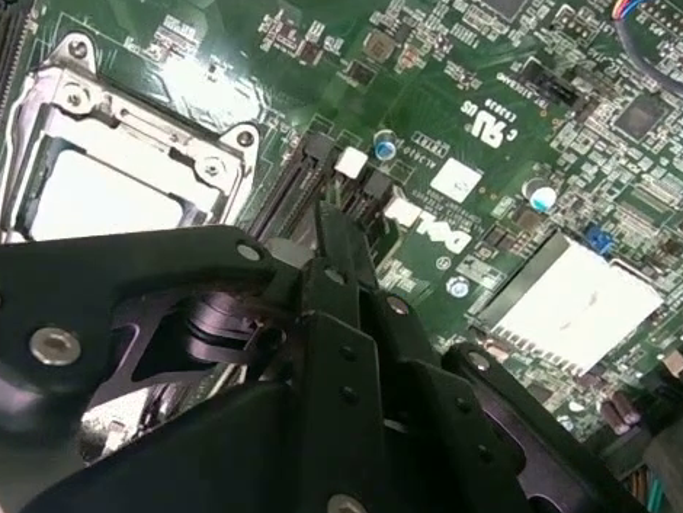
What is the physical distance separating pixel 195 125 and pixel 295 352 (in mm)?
107

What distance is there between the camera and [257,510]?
66mm

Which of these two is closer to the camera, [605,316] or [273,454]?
[273,454]

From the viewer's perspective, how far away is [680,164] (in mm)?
195

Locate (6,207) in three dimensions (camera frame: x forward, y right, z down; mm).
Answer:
(186, -114, -17)

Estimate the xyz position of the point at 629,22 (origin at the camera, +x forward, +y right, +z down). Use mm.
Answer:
(171, 82, -67)

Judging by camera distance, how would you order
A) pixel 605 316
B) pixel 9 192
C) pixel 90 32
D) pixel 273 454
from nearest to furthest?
1. pixel 273 454
2. pixel 90 32
3. pixel 9 192
4. pixel 605 316

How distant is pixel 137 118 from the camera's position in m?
0.172

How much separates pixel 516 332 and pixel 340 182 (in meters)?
0.087

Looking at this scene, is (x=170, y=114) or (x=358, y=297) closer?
(x=358, y=297)

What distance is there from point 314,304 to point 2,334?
6.0 centimetres

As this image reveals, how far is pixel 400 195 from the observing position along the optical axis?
177mm

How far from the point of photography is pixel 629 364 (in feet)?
0.779

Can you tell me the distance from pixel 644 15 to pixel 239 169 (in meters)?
0.126

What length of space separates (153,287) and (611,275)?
16.7cm

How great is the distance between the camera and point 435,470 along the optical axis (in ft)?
0.281

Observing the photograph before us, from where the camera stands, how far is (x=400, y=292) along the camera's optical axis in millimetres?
215

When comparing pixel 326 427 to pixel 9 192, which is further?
pixel 9 192

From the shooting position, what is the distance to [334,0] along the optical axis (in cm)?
16.3

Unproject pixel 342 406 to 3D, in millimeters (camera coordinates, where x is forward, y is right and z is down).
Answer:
(82, 0, 21)

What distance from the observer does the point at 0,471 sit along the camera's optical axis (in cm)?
6.1

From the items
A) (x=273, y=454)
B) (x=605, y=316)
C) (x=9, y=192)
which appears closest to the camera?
(x=273, y=454)

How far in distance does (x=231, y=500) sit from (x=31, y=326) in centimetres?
3.3
